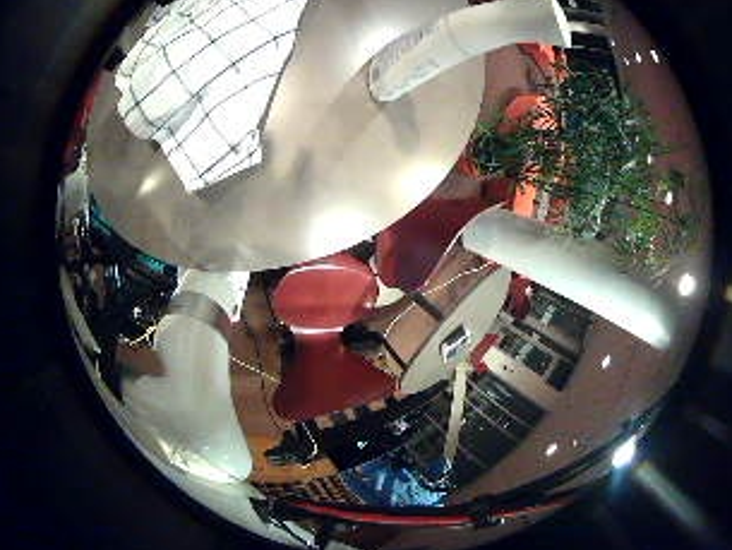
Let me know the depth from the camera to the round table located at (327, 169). 0.230 m
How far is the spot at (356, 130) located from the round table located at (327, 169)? 0.076 m
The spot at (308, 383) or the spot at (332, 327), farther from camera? the spot at (332, 327)
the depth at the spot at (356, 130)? 0.214 m
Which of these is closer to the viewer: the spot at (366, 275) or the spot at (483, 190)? the spot at (366, 275)
